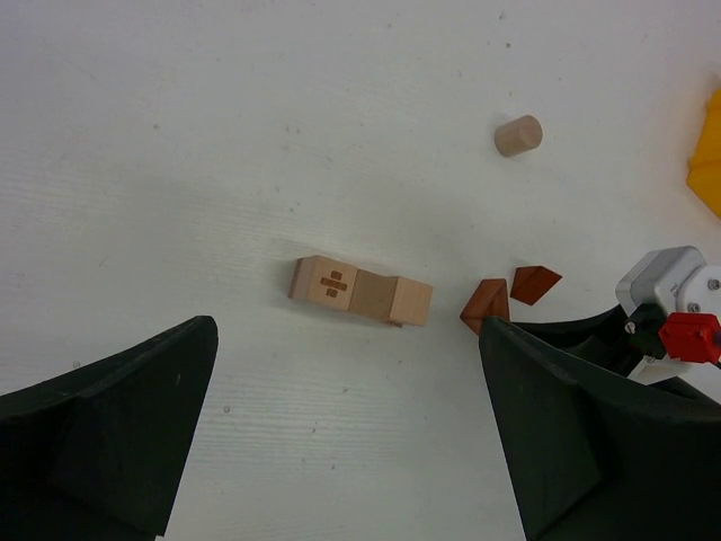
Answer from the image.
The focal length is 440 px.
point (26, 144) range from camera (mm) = 249
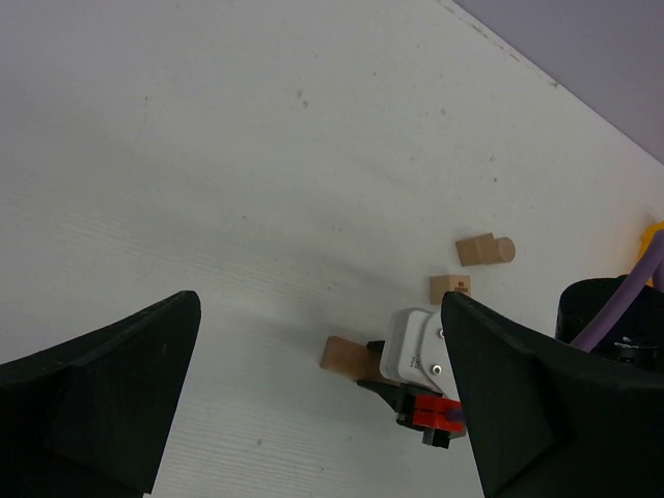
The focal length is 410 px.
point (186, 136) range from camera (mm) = 337
